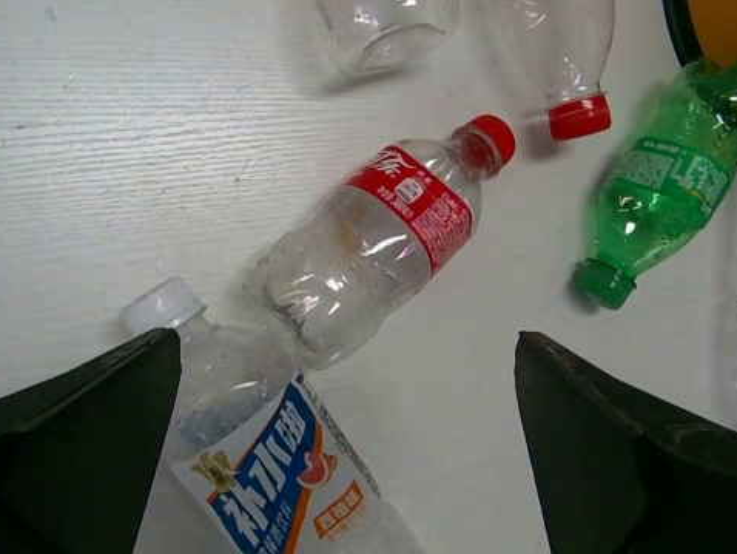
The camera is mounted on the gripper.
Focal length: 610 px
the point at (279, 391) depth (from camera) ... 0.24 metres
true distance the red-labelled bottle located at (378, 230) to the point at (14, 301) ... 0.16 metres
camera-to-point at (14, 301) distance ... 0.26 metres
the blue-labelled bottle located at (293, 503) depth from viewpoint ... 0.24 metres
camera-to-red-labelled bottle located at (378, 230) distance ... 0.27 metres
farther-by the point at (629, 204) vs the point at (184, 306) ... 0.10 metres
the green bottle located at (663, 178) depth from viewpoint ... 0.34 metres
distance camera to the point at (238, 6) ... 0.29 metres
